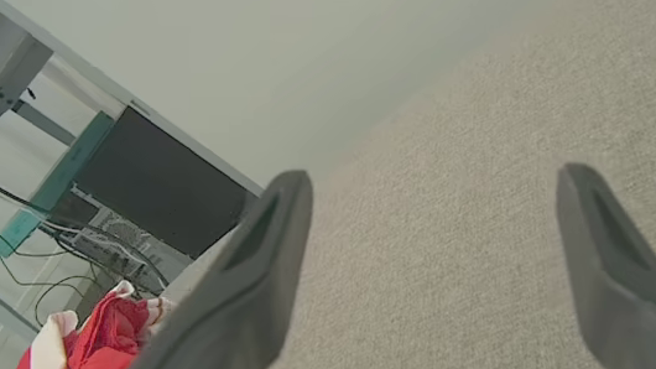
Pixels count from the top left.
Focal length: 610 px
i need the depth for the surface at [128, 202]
160.7 cm

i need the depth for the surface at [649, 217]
21.3 cm

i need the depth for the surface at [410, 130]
43.6 cm

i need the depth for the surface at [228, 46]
85.8 cm

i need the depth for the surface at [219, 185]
193.6 cm

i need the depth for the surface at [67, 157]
153.1 cm

